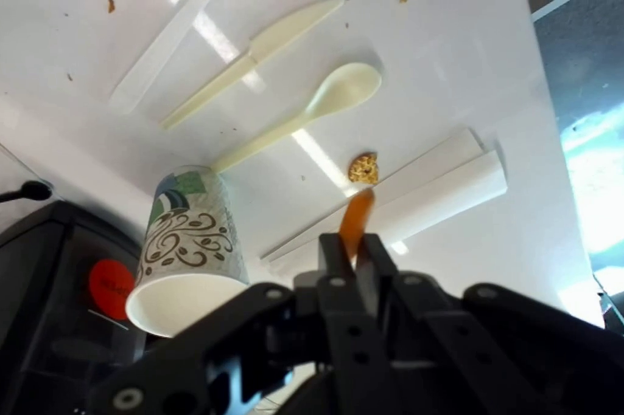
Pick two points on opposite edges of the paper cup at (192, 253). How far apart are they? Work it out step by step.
Real span ≈ 7.3 cm
Edges: (144, 241), (245, 268)
Span in the image = √((245 − 144)² + (268 − 241)²) = 105 px
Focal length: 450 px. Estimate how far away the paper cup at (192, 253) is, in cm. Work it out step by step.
Depth = focal length × real span ÷ span in the image = 450 × 7.3 ÷ 105 = 31.3 cm
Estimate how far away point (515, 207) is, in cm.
45.0
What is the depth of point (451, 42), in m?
0.300
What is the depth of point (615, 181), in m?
1.734
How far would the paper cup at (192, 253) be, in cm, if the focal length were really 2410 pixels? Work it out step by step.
Depth = focal length × real span ÷ span in the image = 2410 × 7.3 ÷ 105 = 167.6 cm
